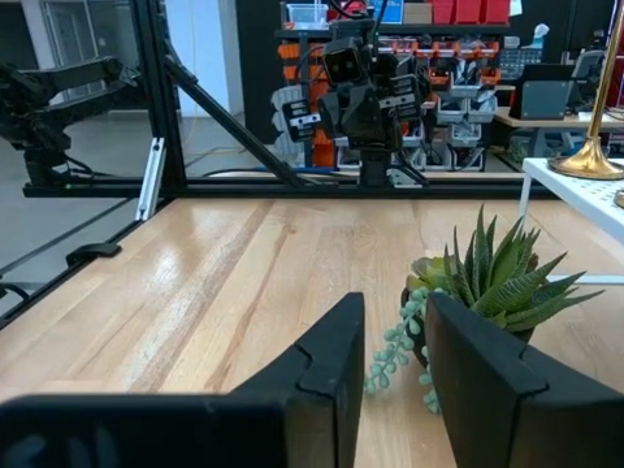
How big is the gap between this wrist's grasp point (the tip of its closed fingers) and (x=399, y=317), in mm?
308

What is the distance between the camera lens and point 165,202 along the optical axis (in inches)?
30.50

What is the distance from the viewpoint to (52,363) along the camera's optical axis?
1.225ft

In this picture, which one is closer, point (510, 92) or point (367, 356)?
point (367, 356)

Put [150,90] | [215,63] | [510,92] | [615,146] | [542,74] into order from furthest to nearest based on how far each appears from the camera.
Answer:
[215,63], [615,146], [510,92], [542,74], [150,90]

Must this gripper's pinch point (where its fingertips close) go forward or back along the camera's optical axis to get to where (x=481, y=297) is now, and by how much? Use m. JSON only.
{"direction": "forward", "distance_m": 0.165}

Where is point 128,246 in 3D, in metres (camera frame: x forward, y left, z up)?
(0.597, 0.248, -0.017)

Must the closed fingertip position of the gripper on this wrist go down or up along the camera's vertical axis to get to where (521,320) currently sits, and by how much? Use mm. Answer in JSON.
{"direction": "down", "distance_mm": 37}

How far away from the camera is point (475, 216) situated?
2.111ft

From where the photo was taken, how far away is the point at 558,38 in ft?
13.731

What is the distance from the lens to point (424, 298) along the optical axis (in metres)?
0.297

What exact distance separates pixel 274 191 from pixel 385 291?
370 millimetres

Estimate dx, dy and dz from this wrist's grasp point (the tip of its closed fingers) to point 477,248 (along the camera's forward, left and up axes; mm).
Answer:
(170, -92, 9)

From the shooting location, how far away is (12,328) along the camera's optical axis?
42.7cm

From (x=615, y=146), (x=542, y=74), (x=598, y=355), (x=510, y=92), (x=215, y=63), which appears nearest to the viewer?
(x=598, y=355)

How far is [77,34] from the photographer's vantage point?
481.7 cm

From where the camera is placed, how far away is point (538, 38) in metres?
4.222

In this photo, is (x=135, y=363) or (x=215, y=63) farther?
(x=215, y=63)

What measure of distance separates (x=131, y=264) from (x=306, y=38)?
2358mm

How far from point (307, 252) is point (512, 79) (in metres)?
2.192

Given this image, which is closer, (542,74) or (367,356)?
(367,356)

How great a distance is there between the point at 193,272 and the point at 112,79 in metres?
0.468

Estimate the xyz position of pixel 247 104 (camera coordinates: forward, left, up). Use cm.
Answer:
(484.9, 71.2, 146.0)

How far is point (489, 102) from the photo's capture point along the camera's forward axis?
2145 mm

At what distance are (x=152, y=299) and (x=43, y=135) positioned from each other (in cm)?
48.9

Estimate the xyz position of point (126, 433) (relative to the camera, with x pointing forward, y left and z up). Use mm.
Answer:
(37, 16, -17)

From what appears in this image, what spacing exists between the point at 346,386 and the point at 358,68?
1.767ft
